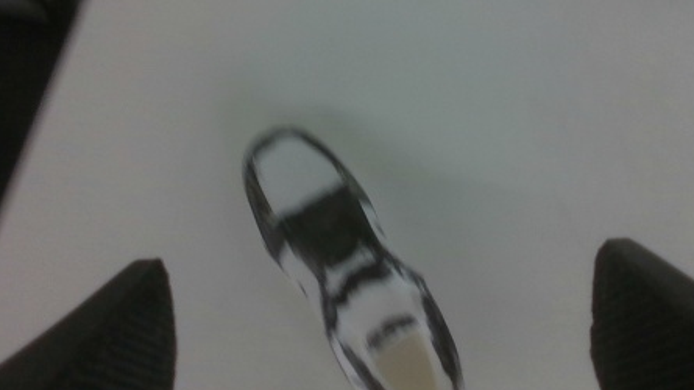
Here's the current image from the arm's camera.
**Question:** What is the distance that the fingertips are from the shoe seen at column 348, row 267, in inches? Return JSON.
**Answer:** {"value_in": 7.0}

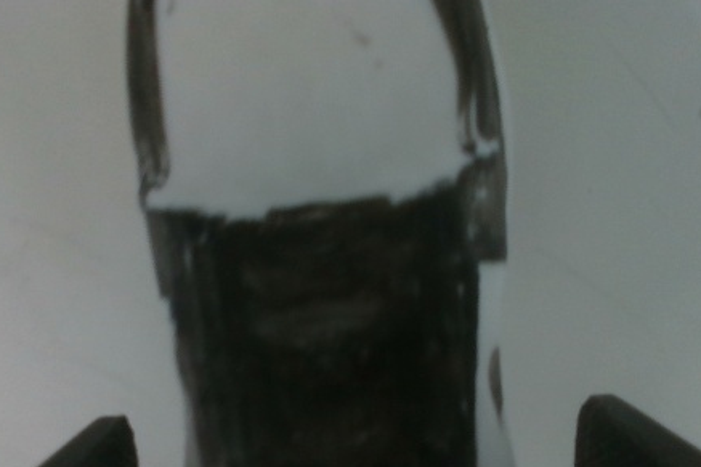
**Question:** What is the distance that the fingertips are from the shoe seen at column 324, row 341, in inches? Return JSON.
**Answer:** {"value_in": 1.7}

